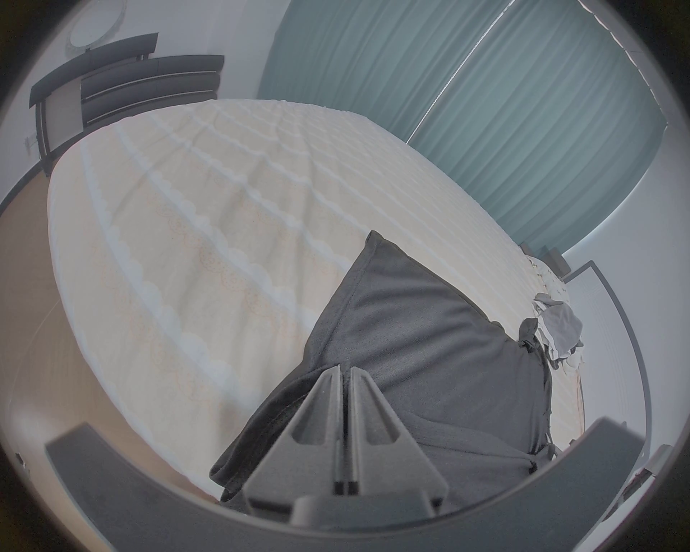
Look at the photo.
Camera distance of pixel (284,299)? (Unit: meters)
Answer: Estimated at 0.152 meters.
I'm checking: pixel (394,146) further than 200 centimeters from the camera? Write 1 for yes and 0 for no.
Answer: 0
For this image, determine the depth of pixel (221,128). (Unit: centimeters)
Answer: About 25.7 centimeters.
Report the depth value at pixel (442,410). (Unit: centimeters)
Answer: Pixel (442,410) sits about 14.3 centimeters away.
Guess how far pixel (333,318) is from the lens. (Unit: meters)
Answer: Estimated at 0.159 meters.
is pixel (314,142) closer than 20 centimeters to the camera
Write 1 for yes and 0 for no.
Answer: 0
